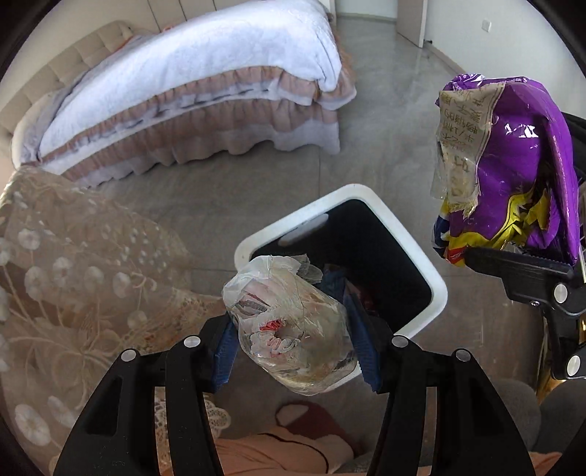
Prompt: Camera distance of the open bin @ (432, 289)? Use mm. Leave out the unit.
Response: 227

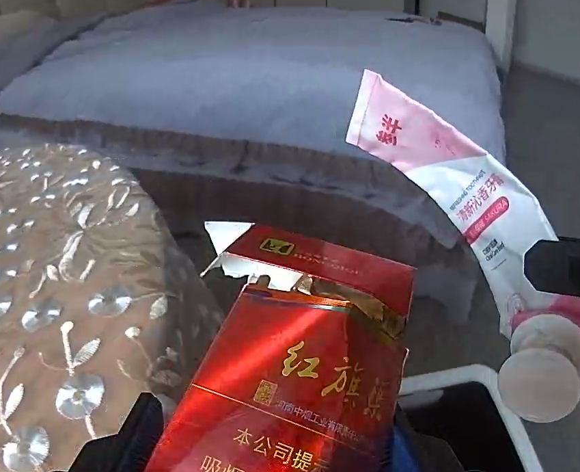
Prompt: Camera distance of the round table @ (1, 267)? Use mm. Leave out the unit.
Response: 239

